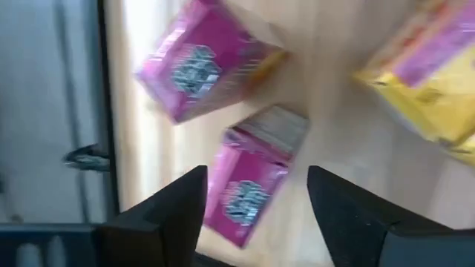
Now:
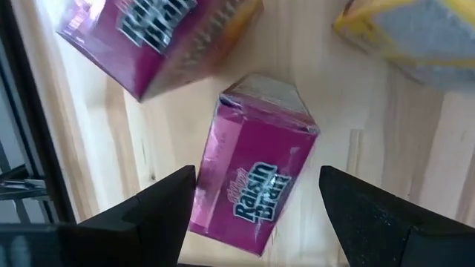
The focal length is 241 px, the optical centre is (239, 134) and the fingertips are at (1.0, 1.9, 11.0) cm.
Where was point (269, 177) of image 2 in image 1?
[253, 193]
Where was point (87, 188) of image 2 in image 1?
[135, 172]
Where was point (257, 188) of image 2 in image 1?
[242, 198]
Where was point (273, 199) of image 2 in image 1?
[255, 208]
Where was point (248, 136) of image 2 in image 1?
[242, 161]
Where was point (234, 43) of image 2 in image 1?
[263, 78]
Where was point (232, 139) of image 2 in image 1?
[233, 161]
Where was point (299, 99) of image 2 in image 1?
[297, 136]
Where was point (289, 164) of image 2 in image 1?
[268, 185]
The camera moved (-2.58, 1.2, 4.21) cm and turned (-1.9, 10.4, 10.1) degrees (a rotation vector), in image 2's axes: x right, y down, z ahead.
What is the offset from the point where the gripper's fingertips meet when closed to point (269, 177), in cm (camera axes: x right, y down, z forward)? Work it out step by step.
In image 1: (253, 193)
Lens distortion: small
With the camera's turn undone = (253, 193) rotated by (1.9, -10.4, -10.1) degrees = (219, 185)
Shift in x = 219 - 269 = -50 px
Pixels from centre = 219 - 239 = -20 px
Depth = (focal length * move right - pixels from centre * move ahead) / shift = (241 * (-2.58) - (-20) * 4.21) / (-50) = (-621.78 - (-84.2)) / (-50) = -537.58 / (-50) = 10.8 cm
Right of the camera = (x - centre x) * depth / focal length = (269 - 239) * 10.8 / 241 = 1.3 cm
Down from the camera = (y - centre y) * depth / focal length = (177 - 134) * 10.8 / 241 = 1.9 cm
Offset = (right, down, depth) - fingertips = (1.3, 1.9, 10.8) - (1.0, 1.9, 11.0) = (0.3, 0.0, -0.2) cm
If I closed now, would that point be between the fingertips? yes
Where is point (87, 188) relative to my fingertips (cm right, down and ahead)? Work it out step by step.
In image 1: (135, 172)
Lens distortion: small
With the camera's turn undone = (135, 172) rotated by (1.9, -10.4, -10.1) degrees = (88, 191)
Shift in y = 191 - 188 = 3 px, too small to triangulate
Estimated depth ~ 27.7 cm
Right of the camera ~ -17.6 cm
Down from the camera ~ 6.3 cm
Offset = (right, down, depth) - fingertips = (-17.6, 6.3, 27.7) - (1.0, 1.9, 11.0) = (-18.6, 4.4, 16.7) cm
If I closed now, would that point be between the fingertips? no
